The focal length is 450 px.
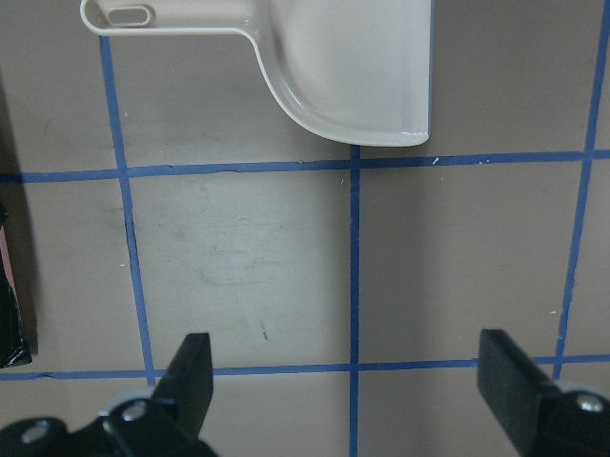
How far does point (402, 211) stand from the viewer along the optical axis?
1.543 feet

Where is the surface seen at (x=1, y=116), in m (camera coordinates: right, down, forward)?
(-0.308, -0.110, 0.440)

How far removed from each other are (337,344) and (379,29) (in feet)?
1.10

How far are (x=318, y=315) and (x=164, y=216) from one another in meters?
0.20

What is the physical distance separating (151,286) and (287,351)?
0.17 metres

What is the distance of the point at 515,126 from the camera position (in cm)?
44.7

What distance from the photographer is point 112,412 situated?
94mm

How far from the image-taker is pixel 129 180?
1.503 feet

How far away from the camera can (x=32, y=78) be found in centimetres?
43.0

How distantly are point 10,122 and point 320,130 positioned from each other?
309 mm

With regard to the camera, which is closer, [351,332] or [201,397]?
[201,397]

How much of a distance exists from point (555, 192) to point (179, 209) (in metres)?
0.39

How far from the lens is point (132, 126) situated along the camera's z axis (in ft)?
1.46

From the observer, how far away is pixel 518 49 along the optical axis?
427 mm

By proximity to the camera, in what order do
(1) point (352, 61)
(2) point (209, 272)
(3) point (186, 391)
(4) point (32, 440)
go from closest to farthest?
(4) point (32, 440)
(3) point (186, 391)
(1) point (352, 61)
(2) point (209, 272)

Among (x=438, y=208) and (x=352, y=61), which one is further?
(x=438, y=208)

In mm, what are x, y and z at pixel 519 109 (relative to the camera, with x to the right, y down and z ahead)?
(206, -117, 443)

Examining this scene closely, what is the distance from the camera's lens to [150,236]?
475 mm

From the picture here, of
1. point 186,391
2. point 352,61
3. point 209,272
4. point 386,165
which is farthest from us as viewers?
point 209,272

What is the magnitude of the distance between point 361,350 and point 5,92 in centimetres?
45.8

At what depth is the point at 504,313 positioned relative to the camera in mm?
503

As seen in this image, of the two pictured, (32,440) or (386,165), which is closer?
(32,440)

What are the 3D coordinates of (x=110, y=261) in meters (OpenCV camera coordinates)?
(-0.219, 0.037, 0.482)
